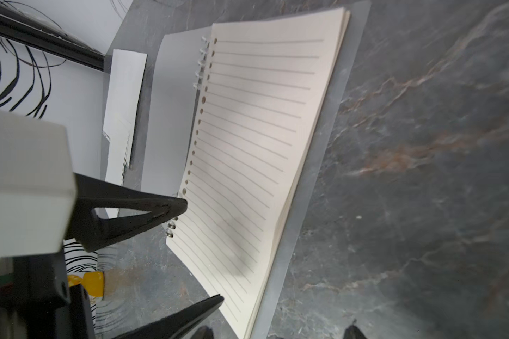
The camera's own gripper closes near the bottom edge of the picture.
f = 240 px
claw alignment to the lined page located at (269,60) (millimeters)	left by 8, up by 97
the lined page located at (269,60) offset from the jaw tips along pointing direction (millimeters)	130
